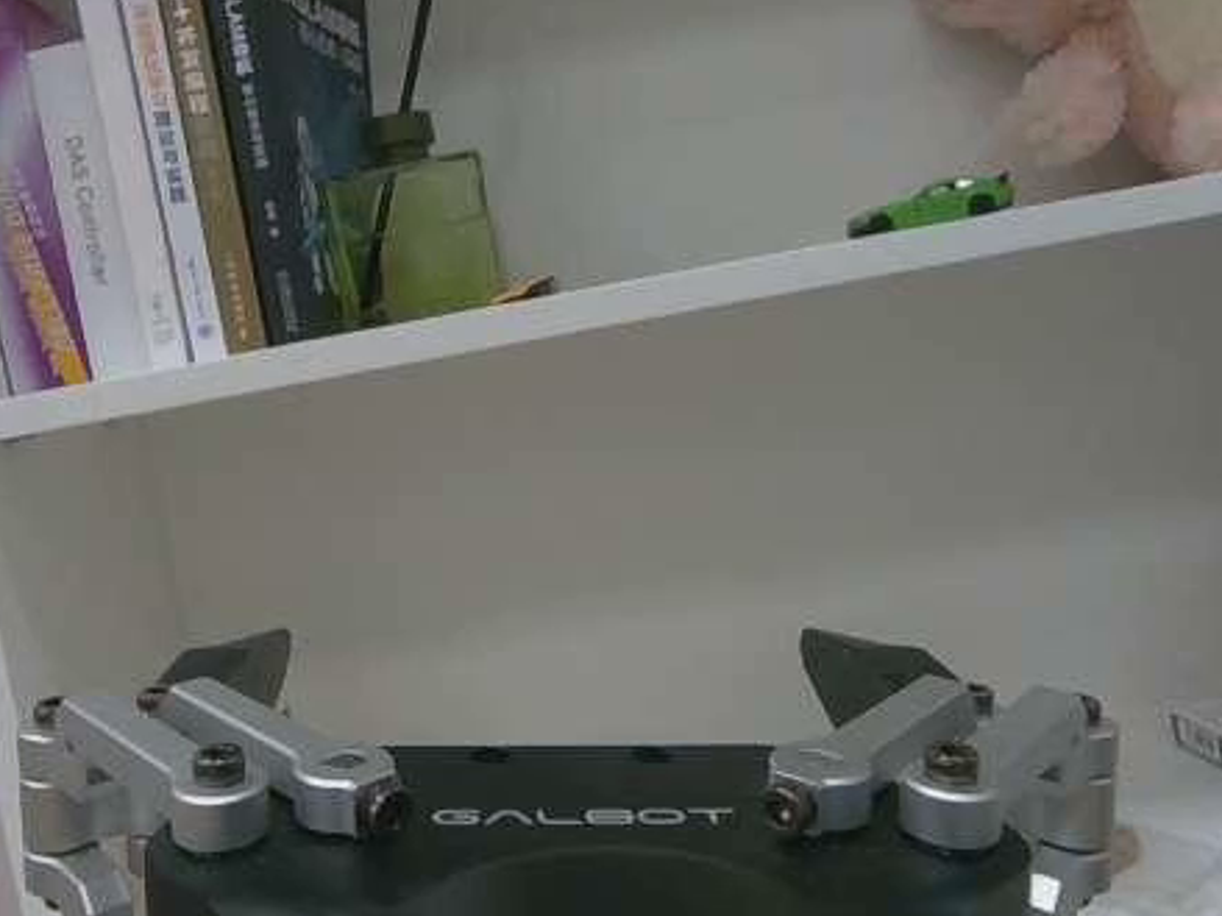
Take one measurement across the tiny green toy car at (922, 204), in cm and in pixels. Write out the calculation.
True size ≈ 7.8 cm
Edges: (853, 219), (1011, 187)
Size in pixels = √((1011 − 853)² + (219 − 187)²) = 161 px
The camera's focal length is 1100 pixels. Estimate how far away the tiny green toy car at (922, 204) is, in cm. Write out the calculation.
Distance = focal length × true size ÷ size in pixels = 1100 × 7.8 ÷ 161 = 53.3 cm
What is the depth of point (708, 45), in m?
0.71
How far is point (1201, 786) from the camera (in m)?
0.63
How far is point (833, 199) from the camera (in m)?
0.71
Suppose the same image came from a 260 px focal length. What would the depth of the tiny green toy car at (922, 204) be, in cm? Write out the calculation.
Distance = focal length × true size ÷ size in pixels = 260 × 7.8 ÷ 161 = 12.6 cm
